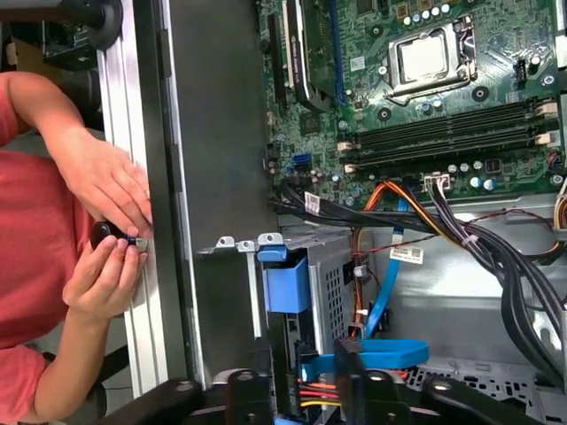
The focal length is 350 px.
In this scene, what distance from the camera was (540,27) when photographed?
0.837 feet

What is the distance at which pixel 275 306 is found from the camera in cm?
21.2

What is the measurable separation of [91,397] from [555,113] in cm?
81.7

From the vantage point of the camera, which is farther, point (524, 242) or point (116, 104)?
point (116, 104)

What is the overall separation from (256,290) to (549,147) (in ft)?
0.776

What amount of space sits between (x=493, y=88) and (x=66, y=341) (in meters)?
0.640

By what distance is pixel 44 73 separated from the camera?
1.742 meters

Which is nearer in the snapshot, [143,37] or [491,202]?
[143,37]

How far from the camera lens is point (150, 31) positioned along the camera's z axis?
0.750 feet

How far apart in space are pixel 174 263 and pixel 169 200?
41 mm

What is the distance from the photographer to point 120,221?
1.522ft

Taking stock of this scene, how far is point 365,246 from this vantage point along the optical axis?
0.307 m

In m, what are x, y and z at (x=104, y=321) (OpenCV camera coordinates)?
(-0.271, 0.160, 0.533)

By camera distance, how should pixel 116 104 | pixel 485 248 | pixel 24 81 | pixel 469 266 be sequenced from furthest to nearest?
pixel 24 81 → pixel 116 104 → pixel 469 266 → pixel 485 248

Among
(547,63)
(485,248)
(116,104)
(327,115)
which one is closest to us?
(485,248)

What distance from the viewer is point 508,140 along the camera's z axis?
261mm

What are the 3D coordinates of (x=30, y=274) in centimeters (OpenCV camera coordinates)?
(-44.4, 10.0, 61.3)

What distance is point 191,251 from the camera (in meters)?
0.230

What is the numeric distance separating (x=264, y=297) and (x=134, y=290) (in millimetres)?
334

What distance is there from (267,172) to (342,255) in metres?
0.139

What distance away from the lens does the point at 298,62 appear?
27.4cm

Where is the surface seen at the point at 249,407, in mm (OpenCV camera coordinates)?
(-9, 51, 94)
